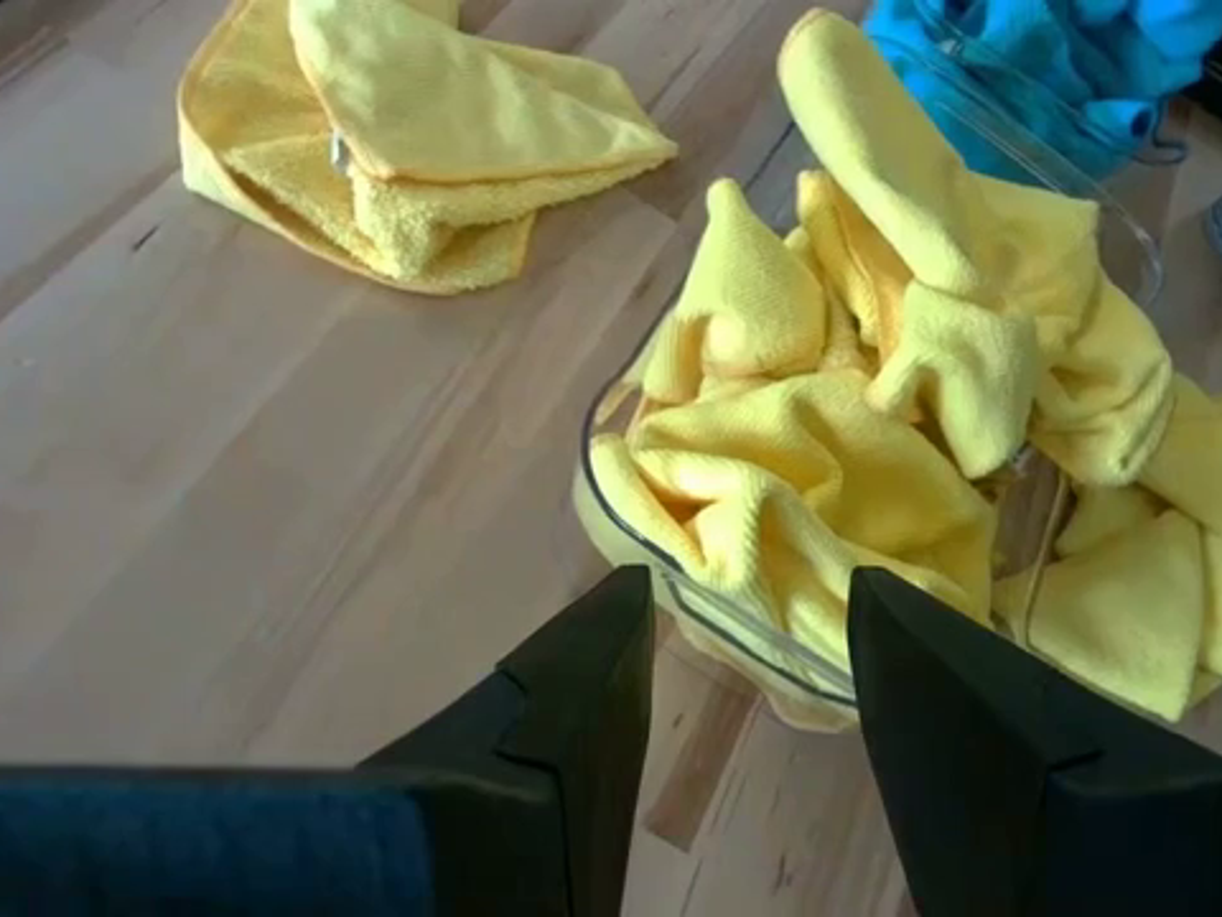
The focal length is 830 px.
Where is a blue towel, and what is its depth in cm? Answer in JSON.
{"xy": [1078, 62], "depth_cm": 39.0}
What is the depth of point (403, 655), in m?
0.297
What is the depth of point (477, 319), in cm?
35.3
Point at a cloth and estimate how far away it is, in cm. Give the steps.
Pixel: (484, 128)
Edge pixels: (201, 47), (556, 203)
Span in the image = √((556 − 201)² + (203 − 47)²) = 388 px
Actual span ≈ 15.7 cm
Distance from the camera = focal length × actual span / span in the image = 830 × 15.7 / 388 = 33.6 cm
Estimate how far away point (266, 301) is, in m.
0.324
